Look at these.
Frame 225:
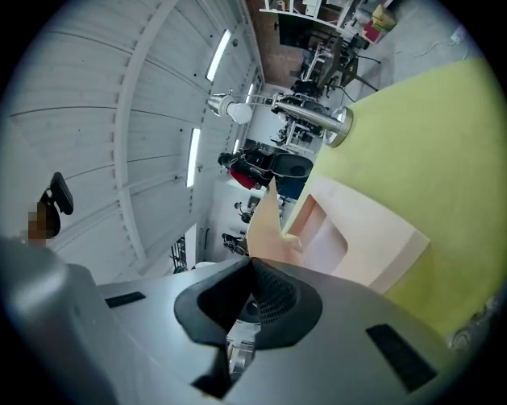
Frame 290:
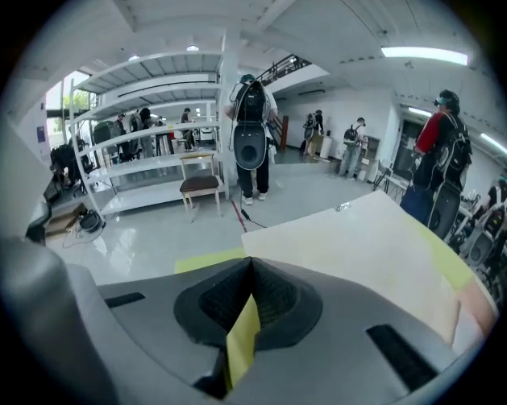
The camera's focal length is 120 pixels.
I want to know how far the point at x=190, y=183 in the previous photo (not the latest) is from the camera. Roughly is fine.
The depth is 2.4 m.
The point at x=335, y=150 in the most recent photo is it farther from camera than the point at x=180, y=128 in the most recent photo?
yep
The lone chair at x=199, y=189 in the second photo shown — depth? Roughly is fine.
The camera is 1.1 m from the lone chair at x=199, y=189 in the second photo shown.
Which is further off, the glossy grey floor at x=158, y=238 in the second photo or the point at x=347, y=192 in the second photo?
Probably the point at x=347, y=192 in the second photo.
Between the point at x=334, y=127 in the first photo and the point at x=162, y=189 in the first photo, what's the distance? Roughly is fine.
Approximately 2.8 m.
